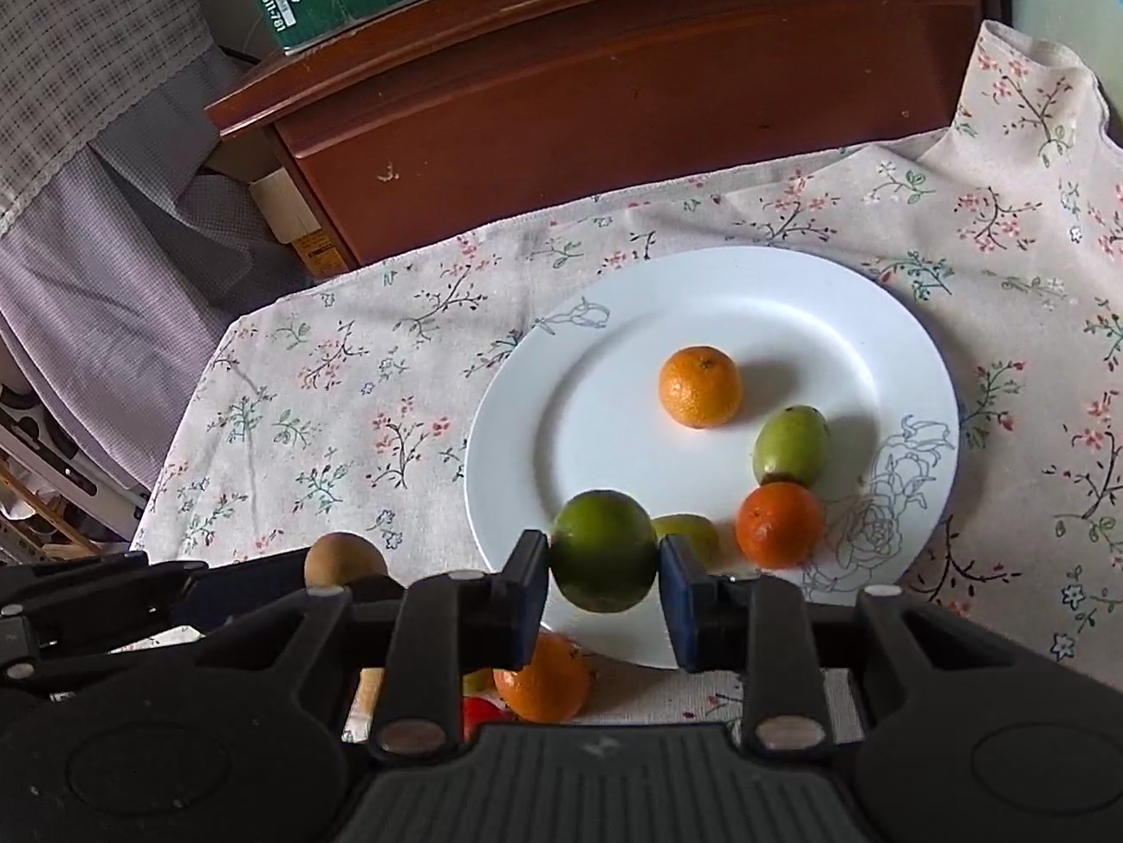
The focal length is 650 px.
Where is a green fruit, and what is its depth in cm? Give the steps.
Position in the image: (600, 538)
Edge pixels: (603, 490), (603, 612)
Size in pixels = 612 - 490 = 122 px
True size ≈ 2.7 cm
Distance = focal length × true size / size in pixels = 650 × 2.7 / 122 = 14.4 cm
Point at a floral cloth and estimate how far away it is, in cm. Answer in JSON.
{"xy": [1120, 522], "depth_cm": 17.6}
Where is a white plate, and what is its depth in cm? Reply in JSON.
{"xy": [572, 416], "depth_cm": 28.7}
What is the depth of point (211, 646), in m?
0.07
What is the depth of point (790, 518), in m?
0.20
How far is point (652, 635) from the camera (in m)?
0.21
